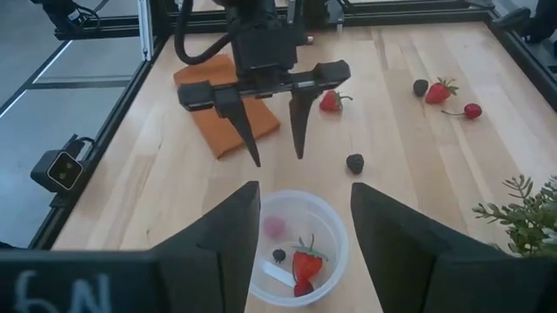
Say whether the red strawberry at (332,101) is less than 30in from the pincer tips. Yes
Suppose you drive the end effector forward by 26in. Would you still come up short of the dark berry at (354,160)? No
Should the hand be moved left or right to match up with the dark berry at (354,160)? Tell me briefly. Right.
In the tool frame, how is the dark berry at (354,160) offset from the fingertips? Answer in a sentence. The gripper should go 3.7in to the right, 3.4in down and 10.4in forward.
